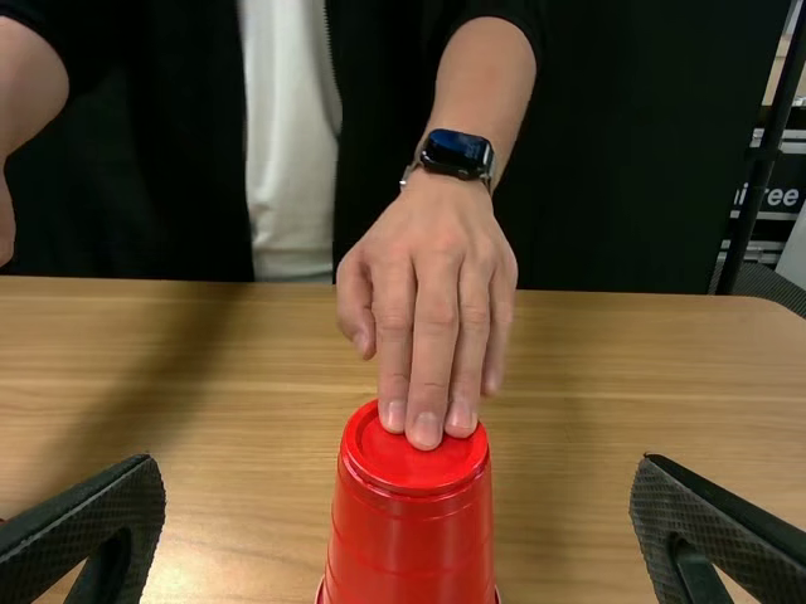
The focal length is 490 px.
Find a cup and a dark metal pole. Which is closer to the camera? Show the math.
Cup: pixel (412, 510), depth ~ 18.2 cm
Dark metal pole: pixel (778, 110), depth ~ 78.0 cm
Depths: 18.2 < 78.0
Closer: cup
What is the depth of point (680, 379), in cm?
45.2
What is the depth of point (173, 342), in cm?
50.0
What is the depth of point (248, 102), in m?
0.550
